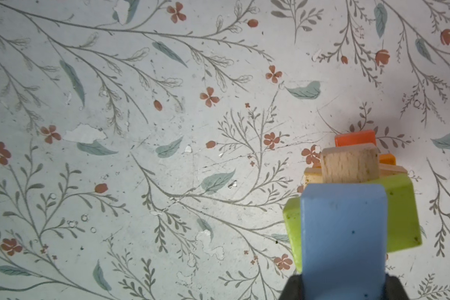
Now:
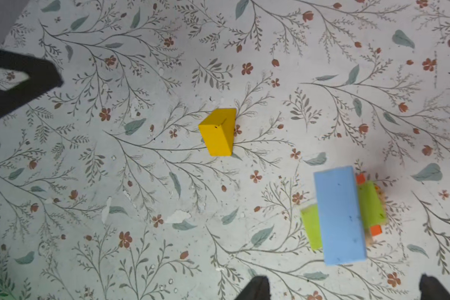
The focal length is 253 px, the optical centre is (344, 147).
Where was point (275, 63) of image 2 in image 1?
out of view
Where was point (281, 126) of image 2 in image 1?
[253, 23]
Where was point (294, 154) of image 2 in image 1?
[272, 75]
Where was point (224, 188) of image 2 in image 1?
[158, 105]
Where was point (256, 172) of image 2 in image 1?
[210, 91]
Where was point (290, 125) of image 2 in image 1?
[270, 25]
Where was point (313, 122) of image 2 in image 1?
[306, 28]
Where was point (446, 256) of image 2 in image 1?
[446, 238]
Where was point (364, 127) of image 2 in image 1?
[384, 56]
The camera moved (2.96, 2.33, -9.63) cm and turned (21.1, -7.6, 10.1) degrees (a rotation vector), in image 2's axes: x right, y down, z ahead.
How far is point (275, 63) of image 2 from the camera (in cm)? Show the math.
In image 1: out of view, so can't triangulate
Depth ≈ 33.5 cm
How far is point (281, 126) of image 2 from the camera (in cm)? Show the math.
In image 1: (253, 23)
Lens distortion: small, but non-square pixels can throw off triangulation
Depth ≈ 31.9 cm
